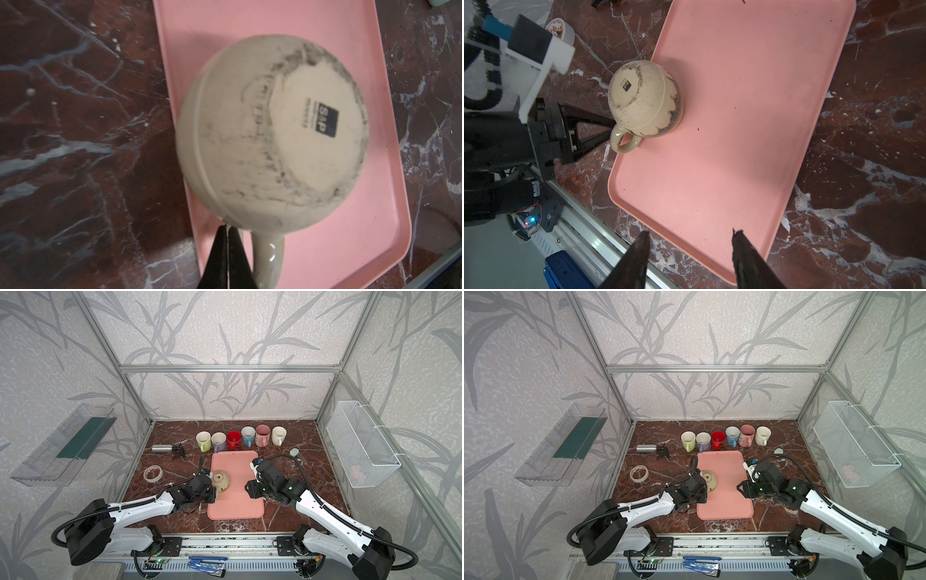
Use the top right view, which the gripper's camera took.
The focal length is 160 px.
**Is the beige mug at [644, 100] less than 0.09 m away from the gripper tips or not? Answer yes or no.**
No.

